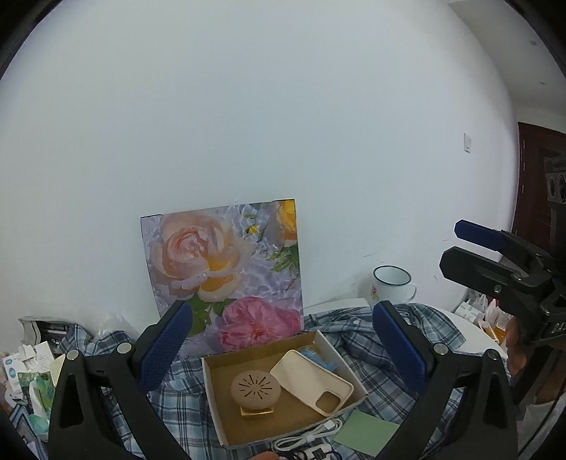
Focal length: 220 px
1. Can you tell how far the cream phone case at pixel (x=311, y=380) is from the camera, in meters? Leave out the unit.
0.322
2. What is the true 3D distance from the surface at (x=199, y=279) to the floral board at pixel (x=226, y=269), in meters? Leave out the unit.
0.056
3. what depth is the surface at (x=199, y=144) at
In meters, please. Leave out the unit.
0.346
4. From where this photo was taken, how far away is the rumpled blue plaid shirt at pixel (x=357, y=329), in meters? Leave out the unit.
0.407
5. The surface at (x=279, y=334) and the surface at (x=192, y=282): which of them is farther from the lens?
surface at (x=279, y=334)
6. In three-dimensional space, how far apart are the rumpled blue plaid shirt at pixel (x=357, y=329) and the surface at (x=279, y=334), in meters? Leave out the unit.
0.166
